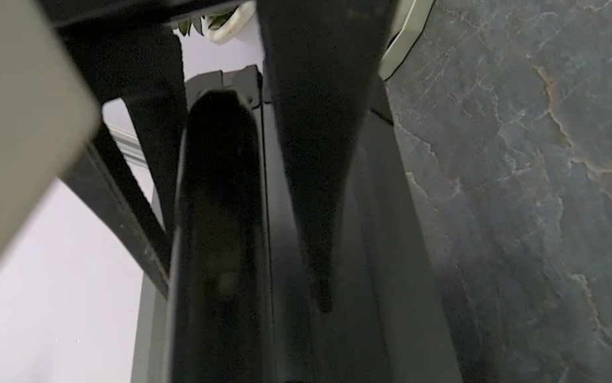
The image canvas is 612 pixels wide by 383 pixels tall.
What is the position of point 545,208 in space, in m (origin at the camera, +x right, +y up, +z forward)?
(0.123, -0.010, 0.277)

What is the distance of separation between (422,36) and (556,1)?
104mm

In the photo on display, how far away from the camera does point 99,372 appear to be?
601mm

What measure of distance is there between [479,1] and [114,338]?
1.969ft

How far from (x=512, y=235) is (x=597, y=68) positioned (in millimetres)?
90

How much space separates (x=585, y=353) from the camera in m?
0.237

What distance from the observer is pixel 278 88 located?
0.277 ft

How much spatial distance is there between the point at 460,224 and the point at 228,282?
0.267 metres

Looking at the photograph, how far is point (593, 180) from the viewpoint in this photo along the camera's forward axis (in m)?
0.263

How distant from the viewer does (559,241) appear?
10.41 inches

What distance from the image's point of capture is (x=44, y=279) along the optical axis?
61.0cm

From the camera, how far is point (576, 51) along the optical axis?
296 millimetres

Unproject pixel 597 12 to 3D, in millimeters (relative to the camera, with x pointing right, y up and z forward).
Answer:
(151, 88, 295)

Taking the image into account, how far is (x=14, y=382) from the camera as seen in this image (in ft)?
1.728

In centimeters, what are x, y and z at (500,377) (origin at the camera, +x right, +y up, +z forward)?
(10.0, -9.4, 26.1)

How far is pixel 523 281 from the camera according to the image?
0.270 meters

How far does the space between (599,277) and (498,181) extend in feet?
0.251

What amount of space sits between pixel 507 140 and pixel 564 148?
0.113ft
